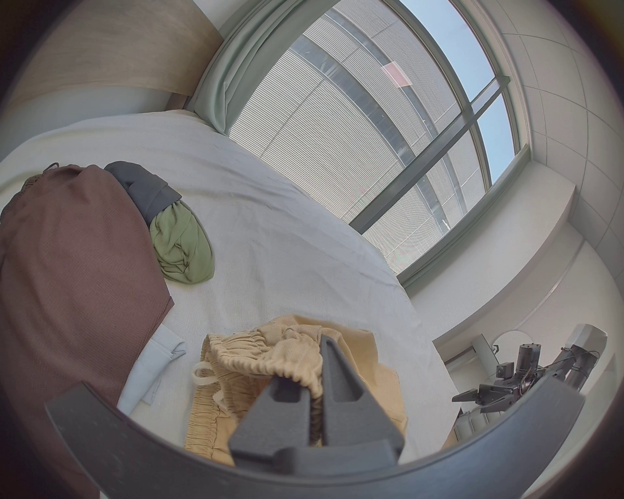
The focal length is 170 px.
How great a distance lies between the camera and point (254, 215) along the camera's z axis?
0.46m

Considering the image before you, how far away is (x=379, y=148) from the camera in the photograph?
1153mm

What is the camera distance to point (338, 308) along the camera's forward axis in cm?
43.5

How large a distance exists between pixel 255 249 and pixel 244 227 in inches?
2.79

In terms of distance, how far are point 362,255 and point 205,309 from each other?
92.5 centimetres

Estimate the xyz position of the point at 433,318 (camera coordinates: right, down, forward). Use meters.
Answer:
(1.375, 0.775, 1.568)

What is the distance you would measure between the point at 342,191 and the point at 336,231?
0.55 m

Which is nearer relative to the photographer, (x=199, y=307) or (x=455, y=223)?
(x=199, y=307)

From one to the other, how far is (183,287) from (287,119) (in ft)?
3.75

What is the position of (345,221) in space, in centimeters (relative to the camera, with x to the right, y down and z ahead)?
(32.0, -27.5, 155.0)

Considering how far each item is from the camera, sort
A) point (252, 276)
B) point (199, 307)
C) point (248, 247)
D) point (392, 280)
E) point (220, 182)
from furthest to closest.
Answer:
point (392, 280)
point (220, 182)
point (248, 247)
point (252, 276)
point (199, 307)

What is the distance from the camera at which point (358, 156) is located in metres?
1.17

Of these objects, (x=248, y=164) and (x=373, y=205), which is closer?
(x=248, y=164)

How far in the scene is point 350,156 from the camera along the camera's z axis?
116.4 centimetres

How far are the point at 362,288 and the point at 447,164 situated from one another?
5.032 ft

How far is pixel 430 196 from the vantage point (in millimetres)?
1388

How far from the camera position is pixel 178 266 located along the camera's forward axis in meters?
0.20

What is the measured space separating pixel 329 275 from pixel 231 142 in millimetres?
927

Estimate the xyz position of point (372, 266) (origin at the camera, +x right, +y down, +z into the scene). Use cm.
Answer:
(37.9, 9.8, 100.8)

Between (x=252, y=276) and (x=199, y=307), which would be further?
(x=252, y=276)

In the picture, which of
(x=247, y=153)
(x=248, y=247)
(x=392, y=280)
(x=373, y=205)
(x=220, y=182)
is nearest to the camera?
(x=248, y=247)

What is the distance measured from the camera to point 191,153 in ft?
1.38

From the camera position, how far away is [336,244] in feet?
2.63
